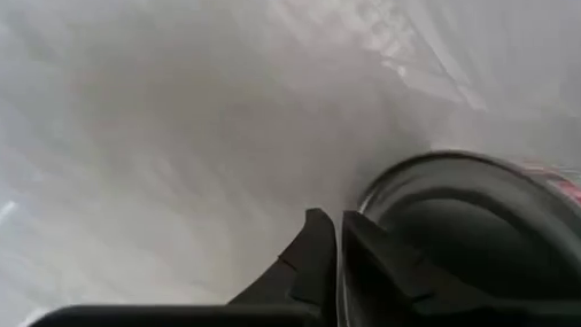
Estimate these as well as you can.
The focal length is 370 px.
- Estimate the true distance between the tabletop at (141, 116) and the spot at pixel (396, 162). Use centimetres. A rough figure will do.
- Straight line: 8 cm.
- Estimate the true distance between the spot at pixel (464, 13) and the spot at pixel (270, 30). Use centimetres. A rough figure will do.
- Straight line: 6 cm.
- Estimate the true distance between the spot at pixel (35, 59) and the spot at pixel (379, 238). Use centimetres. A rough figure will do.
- Straight line: 9 cm.
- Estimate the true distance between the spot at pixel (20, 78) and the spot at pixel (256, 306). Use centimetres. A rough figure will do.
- Straight line: 9 cm.
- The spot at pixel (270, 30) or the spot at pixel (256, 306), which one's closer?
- the spot at pixel (256, 306)
